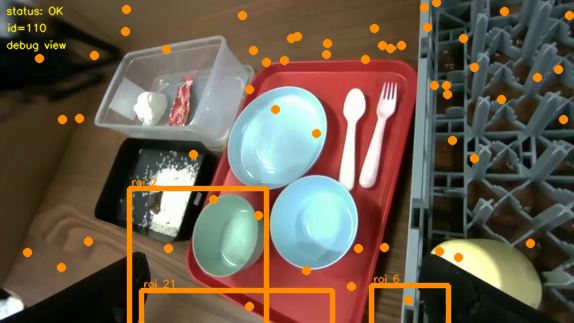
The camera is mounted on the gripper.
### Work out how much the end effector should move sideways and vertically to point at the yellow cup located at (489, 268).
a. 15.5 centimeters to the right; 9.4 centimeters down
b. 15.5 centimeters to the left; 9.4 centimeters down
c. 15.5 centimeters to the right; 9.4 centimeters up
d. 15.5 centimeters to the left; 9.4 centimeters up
a

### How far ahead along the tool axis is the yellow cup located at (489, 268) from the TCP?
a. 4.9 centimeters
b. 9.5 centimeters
b

